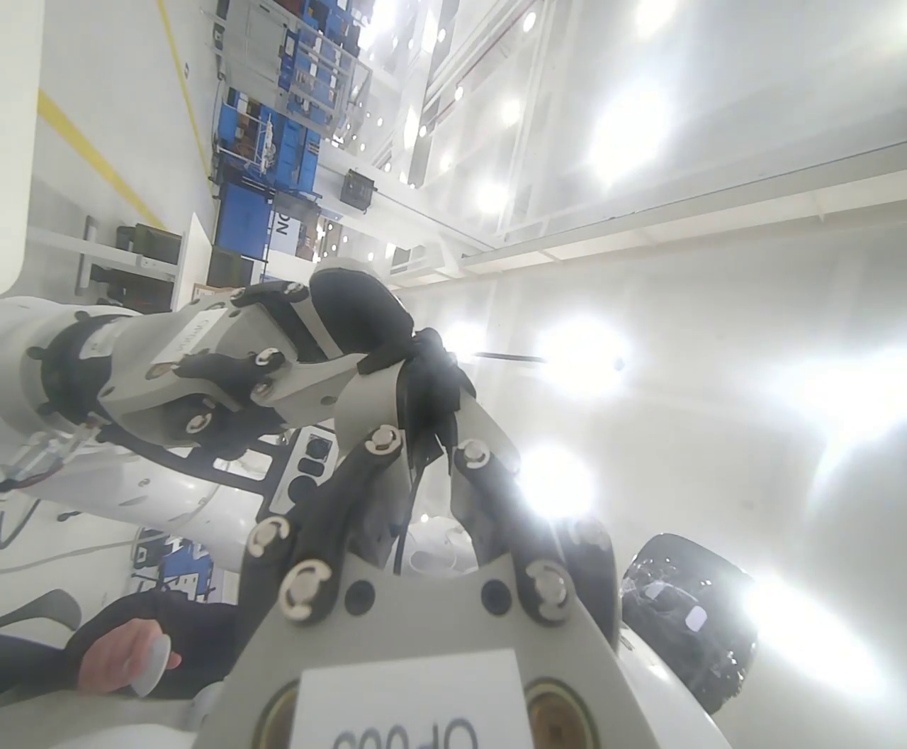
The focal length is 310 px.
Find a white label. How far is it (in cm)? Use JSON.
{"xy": [468, 701], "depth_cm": 5.0}
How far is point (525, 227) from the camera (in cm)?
470.6
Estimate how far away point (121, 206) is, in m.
2.229
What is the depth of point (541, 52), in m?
4.251
